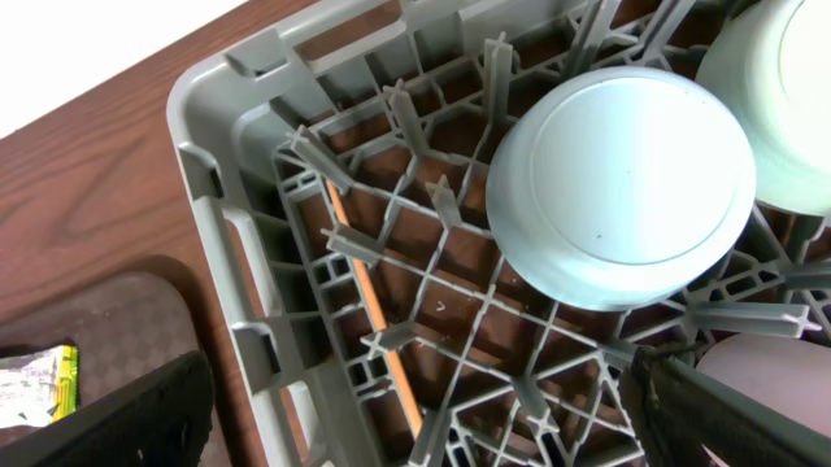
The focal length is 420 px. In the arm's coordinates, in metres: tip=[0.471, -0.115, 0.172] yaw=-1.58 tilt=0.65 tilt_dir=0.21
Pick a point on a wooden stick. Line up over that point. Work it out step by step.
Wooden stick: at (377, 311)
Spot straight below the gripper: (458, 343)
Gap right in the image ~ -0.047 m
Gap up in the image ~ 0.019 m
Image right, in the arm's axes = (cos(yaw), sin(yaw)) = (cos(-1.58), sin(-1.58)) = (-0.009, -1.000)
Image up, in the arm's axes = (-sin(yaw), cos(yaw)) = (1.000, -0.009)
Move = gap right * image right + gap up * image up = -0.047 * (-0.009, -1.000) + 0.019 * (1.000, -0.009) = (0.019, 0.047) m
New position = tip + move = (0.471, -0.115) + (0.019, 0.047) = (0.490, -0.068) m
Distance to move = sqrt(0.019**2 + 0.047**2) = 0.051 m
Lined up before moving (within 0.02 m)? 0.051 >= 0.02, so no
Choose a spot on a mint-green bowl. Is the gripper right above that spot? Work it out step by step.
Mint-green bowl: at (792, 105)
Spot straight below the gripper: (458, 343)
Gap right in the image ~ 0.145 m
Gap up in the image ~ 0.102 m
Image right, in the arm's axes = (cos(yaw), sin(yaw)) = (cos(-1.58), sin(-1.58)) = (-0.009, -1.000)
Image up, in the arm's axes = (-sin(yaw), cos(yaw)) = (1.000, -0.009)
Move = gap right * image right + gap up * image up = 0.145 * (-0.009, -1.000) + 0.102 * (1.000, -0.009) = (0.101, -0.146) m
New position = tip + move = (0.471, -0.115) + (0.101, -0.146) = (0.572, -0.261) m
Distance to move = sqrt(0.101**2 + (-0.146)**2) = 0.178 m
Lined up (within 0.02 m)? 0.178 >= 0.02, so no
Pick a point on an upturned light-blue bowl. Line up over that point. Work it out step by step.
Upturned light-blue bowl: at (621, 188)
Spot straight below the gripper: (458, 343)
Gap right in the image ~ 0.074 m
Gap up in the image ~ 0.069 m
Image right, in the arm's axes = (cos(yaw), sin(yaw)) = (cos(-1.58), sin(-1.58)) = (-0.009, -1.000)
Image up, in the arm's axes = (-sin(yaw), cos(yaw)) = (1.000, -0.009)
Move = gap right * image right + gap up * image up = 0.074 * (-0.009, -1.000) + 0.069 * (1.000, -0.009) = (0.068, -0.075) m
New position = tip + move = (0.471, -0.115) + (0.068, -0.075) = (0.539, -0.190) m
Distance to move = sqrt(0.068**2 + (-0.075)**2) = 0.101 m
Lined up before moving (within 0.02 m)? 0.101 >= 0.02, so no
